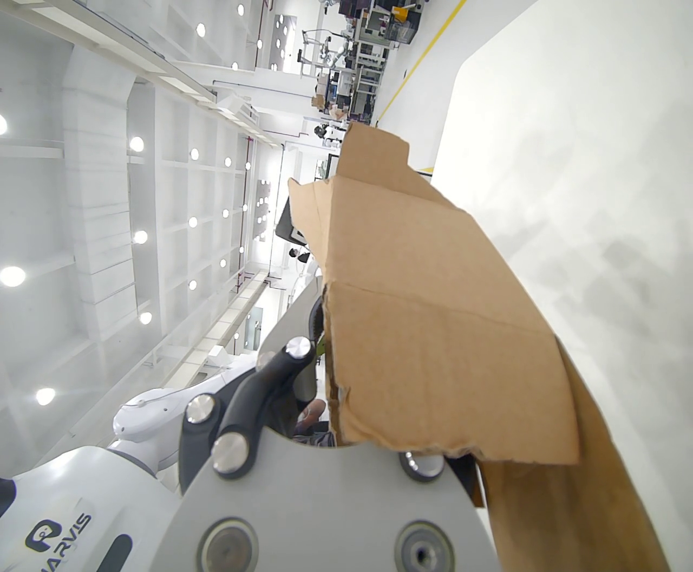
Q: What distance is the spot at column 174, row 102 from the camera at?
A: 4.47 meters
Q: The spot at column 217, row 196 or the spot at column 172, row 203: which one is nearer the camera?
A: the spot at column 172, row 203
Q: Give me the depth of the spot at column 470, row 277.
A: 0.09 meters
